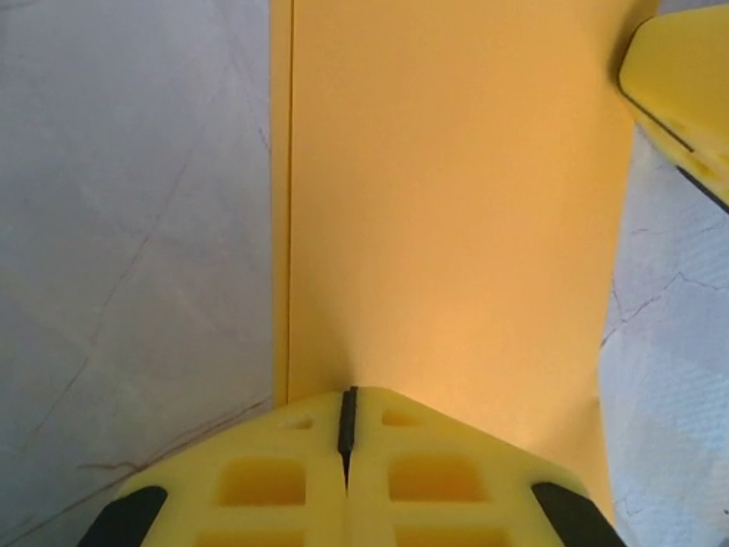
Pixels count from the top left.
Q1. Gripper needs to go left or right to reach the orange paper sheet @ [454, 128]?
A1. Right for the orange paper sheet @ [454, 128].

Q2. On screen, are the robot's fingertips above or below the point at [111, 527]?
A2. The robot's fingertips appear above the point at [111, 527] in the image.

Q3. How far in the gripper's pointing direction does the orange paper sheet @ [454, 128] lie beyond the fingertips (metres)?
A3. The orange paper sheet @ [454, 128] is 0.020 metres ahead.

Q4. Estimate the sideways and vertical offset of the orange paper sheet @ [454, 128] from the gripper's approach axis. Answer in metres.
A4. To center the orange paper sheet @ [454, 128] on the tool axis, the gripper moves 0.018 metres to the right and 0.042 metres up.

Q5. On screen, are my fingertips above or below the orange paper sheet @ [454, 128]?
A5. In the picture, the fingertips are below the orange paper sheet @ [454, 128].

